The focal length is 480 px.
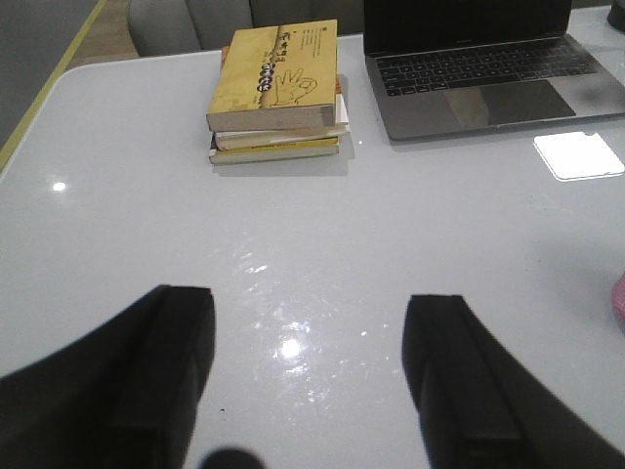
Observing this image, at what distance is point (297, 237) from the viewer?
48.2 cm

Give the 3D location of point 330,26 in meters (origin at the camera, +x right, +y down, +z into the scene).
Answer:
(0.023, -0.254, 0.658)

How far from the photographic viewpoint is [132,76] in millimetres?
750

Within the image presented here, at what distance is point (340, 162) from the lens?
1.841 ft

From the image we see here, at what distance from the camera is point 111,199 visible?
21.54 inches

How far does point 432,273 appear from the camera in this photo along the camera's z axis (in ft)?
1.434

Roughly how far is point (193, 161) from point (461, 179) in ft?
1.031

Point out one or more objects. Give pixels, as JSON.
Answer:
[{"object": "holder", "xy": [619, 299]}]

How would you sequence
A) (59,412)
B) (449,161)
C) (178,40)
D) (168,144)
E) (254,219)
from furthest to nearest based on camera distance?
(178,40) > (168,144) > (449,161) > (254,219) > (59,412)

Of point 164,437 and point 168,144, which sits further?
point 168,144

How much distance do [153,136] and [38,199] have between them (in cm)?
15.6

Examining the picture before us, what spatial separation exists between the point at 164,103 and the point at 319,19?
18.12 inches

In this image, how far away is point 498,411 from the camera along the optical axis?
7.6 centimetres

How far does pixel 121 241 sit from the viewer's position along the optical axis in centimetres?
49.8

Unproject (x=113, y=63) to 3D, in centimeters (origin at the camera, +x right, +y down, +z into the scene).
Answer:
(-32.6, -24.4, 78.8)

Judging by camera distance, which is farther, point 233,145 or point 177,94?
point 177,94

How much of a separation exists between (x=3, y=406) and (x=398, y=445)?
31.9 centimetres

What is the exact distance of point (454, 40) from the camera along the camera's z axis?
2.333ft
